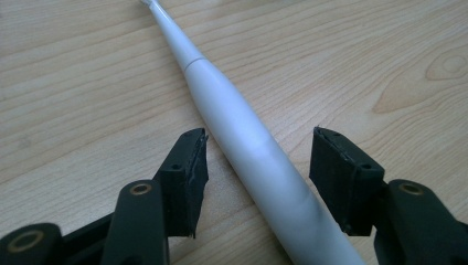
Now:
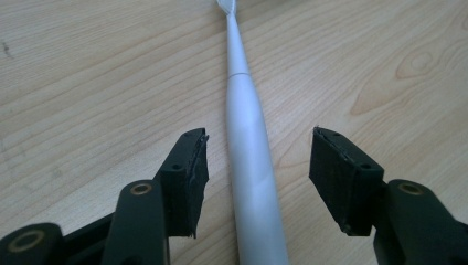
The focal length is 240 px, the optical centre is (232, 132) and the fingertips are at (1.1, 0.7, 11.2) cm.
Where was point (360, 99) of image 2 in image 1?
[384, 97]
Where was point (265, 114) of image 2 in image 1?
[274, 102]
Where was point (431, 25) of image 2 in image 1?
[464, 29]
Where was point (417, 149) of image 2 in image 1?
[452, 159]
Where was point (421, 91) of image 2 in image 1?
[454, 95]
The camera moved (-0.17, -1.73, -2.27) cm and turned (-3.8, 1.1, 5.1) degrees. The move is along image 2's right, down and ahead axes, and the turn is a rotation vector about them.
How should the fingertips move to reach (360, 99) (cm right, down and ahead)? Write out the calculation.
In image 1: (384, 97)
Lens distortion: small
With the camera's turn undone = (384, 97) rotated by (3.8, -1.1, -5.1) degrees = (375, 68)
Parallax in y = 68 - 99 = -31 px
Pixels from centre = 68 - 132 = -64 px
Depth = (focal length * move down - pixels from centre * move ahead) / parallax = (240 * (-1.73) - (-64) * (-2.27)) / (-31) = (-415.2 - 145.28) / (-31) = -560.48 / (-31) = 18.1 cm
Right of the camera = (x - centre x) * depth / focal length = (360 - 232) * 18.1 / 240 = 9.7 cm
Down from the camera = (y - centre y) * depth / focal length = (99 - 132) * 18.1 / 240 = -2.5 cm
From the fingertips = (right, down, depth) - fingertips = (9.7, -2.5, 18.1) - (1.1, 0.7, 11.2) = (8.6, -3.2, 6.9) cm
Between the fingers? no
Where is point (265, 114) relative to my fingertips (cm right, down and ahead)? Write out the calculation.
In image 1: (274, 102)
Lens distortion: small
With the camera's turn undone = (274, 102) rotated by (3.8, -1.1, -5.1) degrees = (266, 82)
Parallax in y = 82 - 114 = -32 px
Pixels from centre = 82 - 132 = -50 px
Depth = (focal length * move down - pixels from centre * move ahead) / parallax = (240 * (-1.73) - (-50) * (-2.27)) / (-32) = (-415.2 - 113.5) / (-32) = -528.7 / (-32) = 16.5 cm
Right of the camera = (x - centre x) * depth / focal length = (265 - 232) * 16.5 / 240 = 2.3 cm
Down from the camera = (y - centre y) * depth / focal length = (114 - 132) * 16.5 / 240 = -1.2 cm
From the fingertips = (right, down, depth) - fingertips = (2.3, -1.2, 16.5) - (1.1, 0.7, 11.2) = (1.2, -1.9, 5.3) cm
Between the fingers? no
